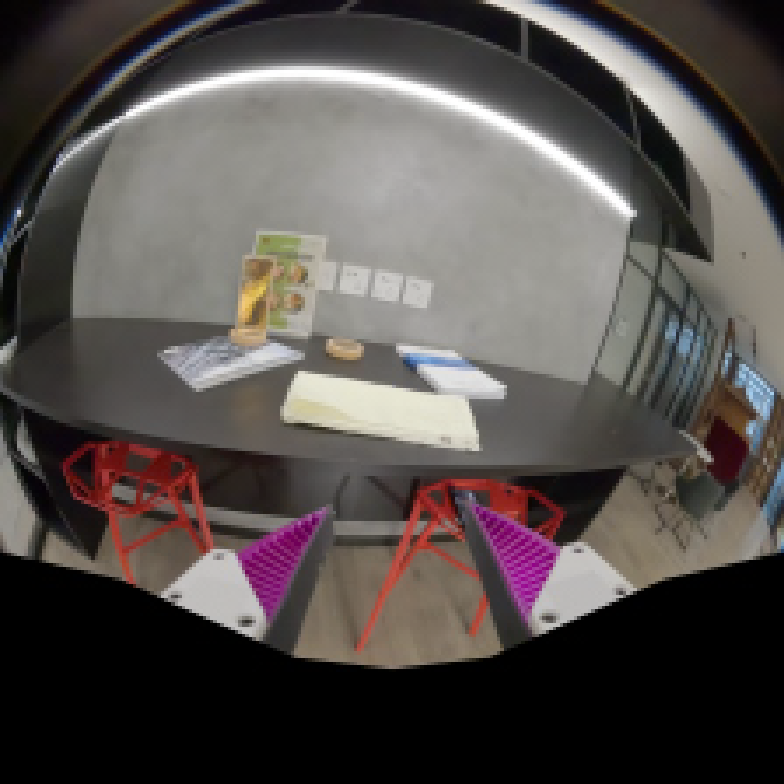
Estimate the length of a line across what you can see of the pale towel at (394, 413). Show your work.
Actual size ≈ 34.0 cm
Endpoints: (287, 396), (474, 426)
Size in the image = √((474 − 287)² + (426 − 396)²) = 189 px
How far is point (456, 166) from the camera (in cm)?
78.1
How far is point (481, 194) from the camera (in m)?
0.838
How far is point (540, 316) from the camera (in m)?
1.077
